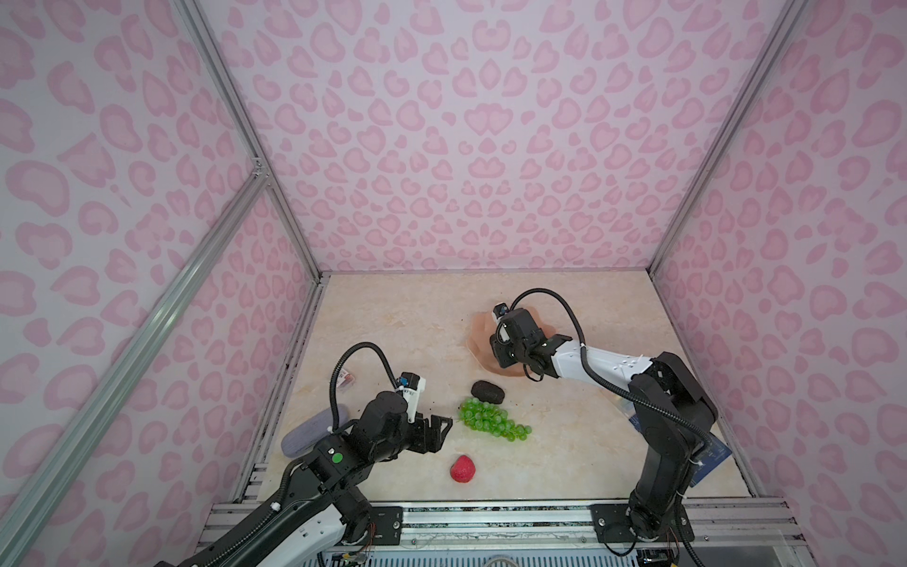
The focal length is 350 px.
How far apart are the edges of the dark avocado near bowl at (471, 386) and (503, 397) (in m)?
0.087
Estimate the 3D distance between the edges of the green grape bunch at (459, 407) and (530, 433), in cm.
18.3
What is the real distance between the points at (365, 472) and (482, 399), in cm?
39.6
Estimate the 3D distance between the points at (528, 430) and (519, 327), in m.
0.299
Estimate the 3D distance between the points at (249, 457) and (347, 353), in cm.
56.3
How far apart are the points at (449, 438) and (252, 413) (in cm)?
53.3
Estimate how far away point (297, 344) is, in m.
1.097
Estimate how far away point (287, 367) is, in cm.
105.3
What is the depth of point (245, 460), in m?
0.888
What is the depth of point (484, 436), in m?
0.865
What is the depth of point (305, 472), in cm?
52.1
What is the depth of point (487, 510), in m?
0.779
